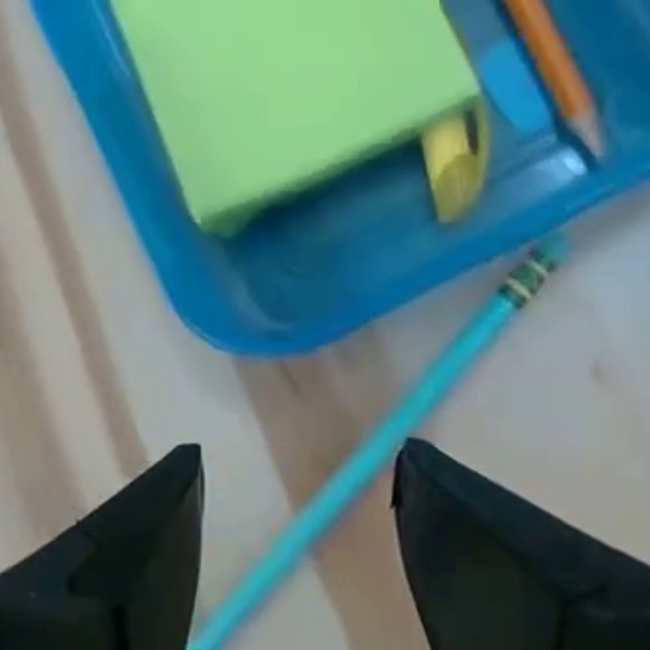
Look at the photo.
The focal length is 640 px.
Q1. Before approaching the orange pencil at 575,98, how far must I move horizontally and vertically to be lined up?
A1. right 2.9 in, then up 2.4 in

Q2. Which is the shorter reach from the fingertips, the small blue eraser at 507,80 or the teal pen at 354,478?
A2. the teal pen

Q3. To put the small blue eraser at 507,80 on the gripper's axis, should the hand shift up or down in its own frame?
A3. up

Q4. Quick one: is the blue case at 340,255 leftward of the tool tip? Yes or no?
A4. no

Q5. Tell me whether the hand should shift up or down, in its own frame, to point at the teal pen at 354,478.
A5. down

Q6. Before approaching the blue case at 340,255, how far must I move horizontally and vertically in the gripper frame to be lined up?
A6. right 0.7 in, then up 0.8 in

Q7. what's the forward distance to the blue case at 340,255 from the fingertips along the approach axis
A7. about 3.1 in

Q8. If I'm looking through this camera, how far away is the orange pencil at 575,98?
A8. about 6.3 in

